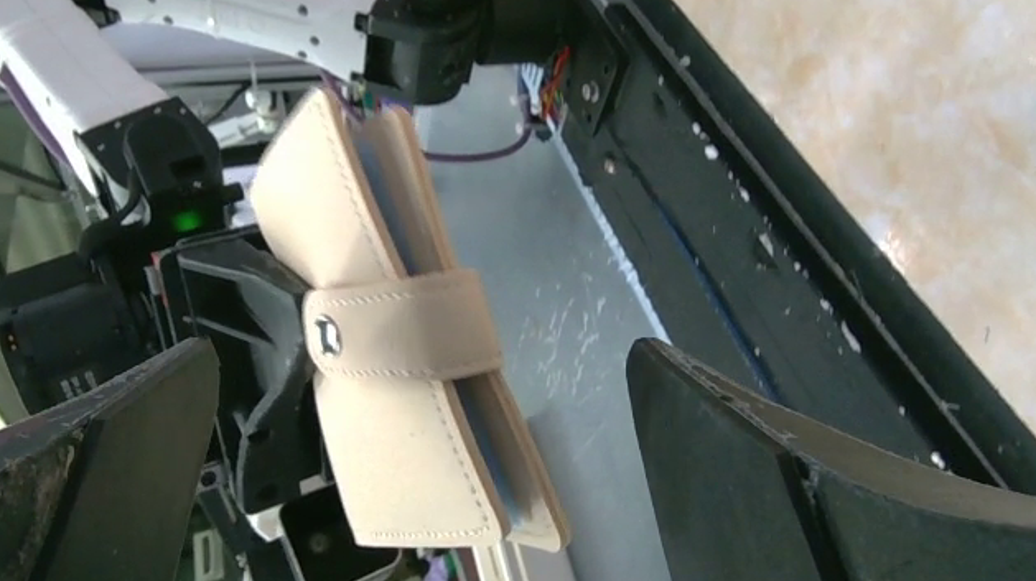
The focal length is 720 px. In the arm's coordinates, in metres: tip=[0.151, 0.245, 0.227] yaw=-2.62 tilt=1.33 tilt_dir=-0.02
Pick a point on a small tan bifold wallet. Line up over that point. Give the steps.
Small tan bifold wallet: pixel (443, 483)
Where the gripper would land: (422, 348)
Gap right in the picture ≈ 0.010 m
Gap up in the picture ≈ -0.027 m
Picture right, in the arm's axes = (cos(yaw), sin(yaw)) = (cos(-2.62), sin(-2.62)) = (-0.867, -0.498)
Picture up, in the arm's axes = (-sin(yaw), cos(yaw)) = (0.498, -0.867)
Move = gap right * picture right + gap up * picture up = 0.010 * (-0.867, -0.498) + (-0.027) * (0.498, -0.867) = (-0.022, 0.018) m
Target = tip + move = (0.151, 0.245) + (-0.022, 0.018) = (0.129, 0.263) m
Length of the move = sqrt((-0.022)^2 + 0.018^2) = 0.028 m
Already lined up (within 0.02 m)? 0.028 >= 0.02, so no
